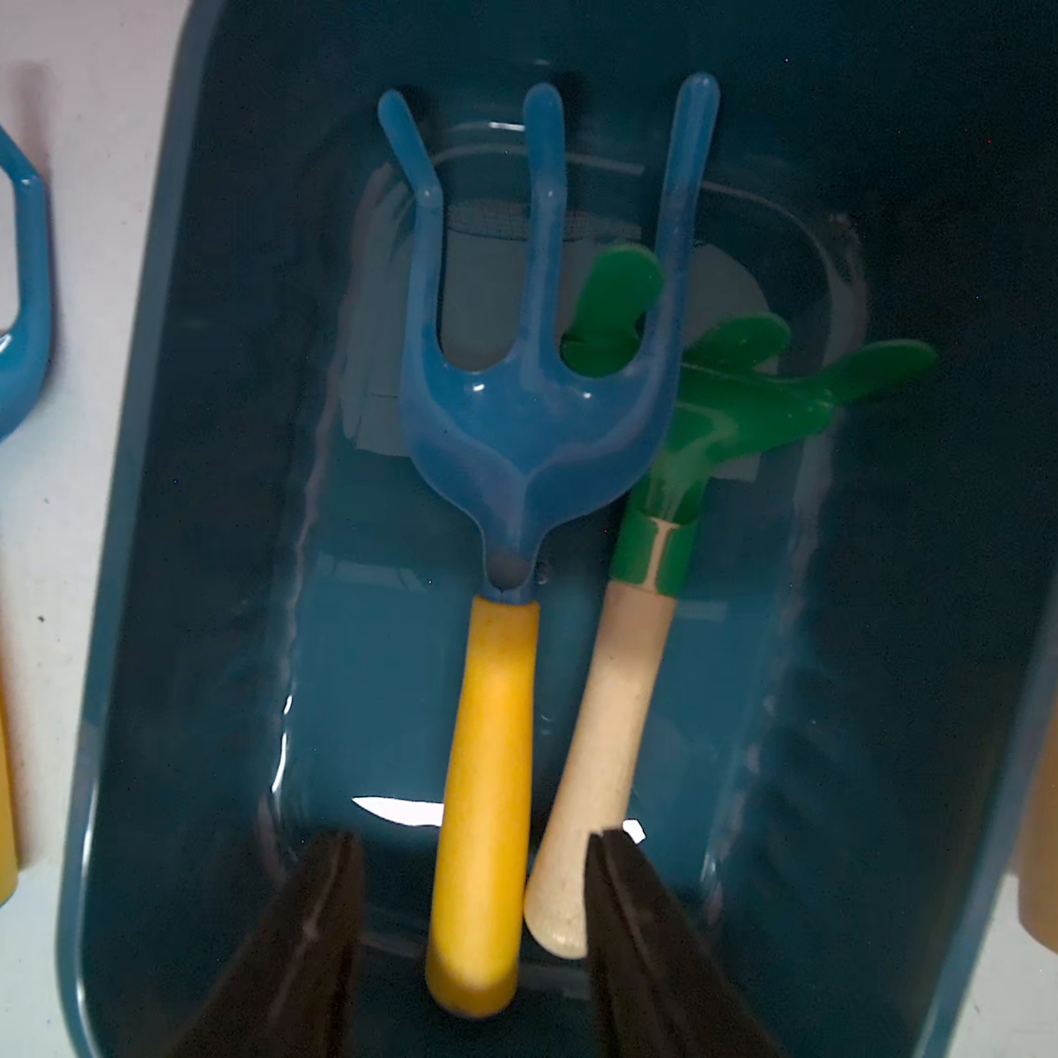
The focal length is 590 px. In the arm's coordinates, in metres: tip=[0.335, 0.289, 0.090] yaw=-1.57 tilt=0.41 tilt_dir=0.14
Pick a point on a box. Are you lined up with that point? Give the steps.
Box: pixel (180, 549)
Spot straight below the gripper: (503, 735)
Offset right in the picture ≈ -0.070 m
Offset up in the picture ≈ 0.044 m
Picture right, in the arm's axes = (cos(yaw), sin(yaw)) = (cos(-1.57), sin(-1.57)) = (0.001, -1.000)
Picture up, in the arm's axes = (-sin(yaw), cos(yaw)) = (1.000, 0.001)
Move = offset right * picture right + offset up * picture up = -0.070 * (0.001, -1.000) + 0.044 * (1.000, 0.001) = (0.044, 0.070) m
New position = tip + move = (0.335, 0.289) + (0.044, 0.070) = (0.379, 0.359) m
Distance to move = sqrt(0.044^2 + 0.070^2) = 0.083 m
Lined up (within 0.02 m)? 0.083 >= 0.02, so no
